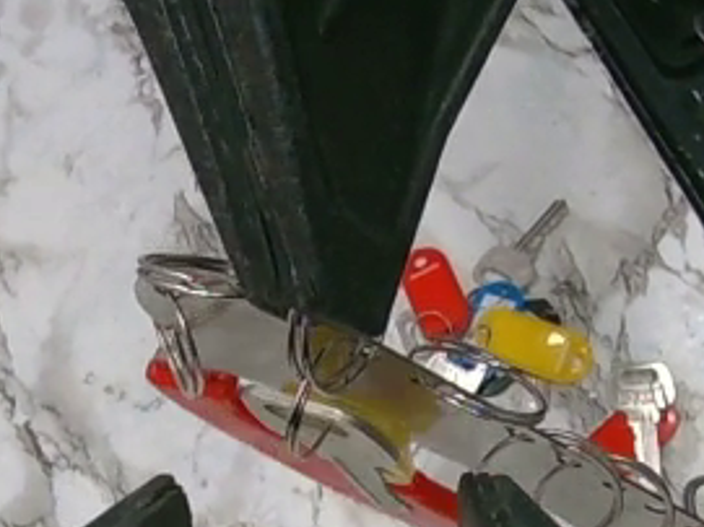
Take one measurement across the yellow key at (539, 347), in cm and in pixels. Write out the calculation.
Actual size ≈ 4.8 cm
Opposite edges: (479, 323), (590, 368)
Size in the image = √((590 - 479)² + (368 - 323)²) = 120 px
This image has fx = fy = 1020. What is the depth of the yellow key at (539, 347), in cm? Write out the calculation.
Depth = focal length · actual size / size in the image = 1020 · 4.8 / 120 = 40.8 cm
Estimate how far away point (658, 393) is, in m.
0.398
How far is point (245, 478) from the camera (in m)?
0.427
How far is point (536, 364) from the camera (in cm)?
41.0
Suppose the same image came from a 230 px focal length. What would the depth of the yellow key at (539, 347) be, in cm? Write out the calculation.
Depth = focal length · actual size / size in the image = 230 · 4.8 / 120 = 9.2 cm
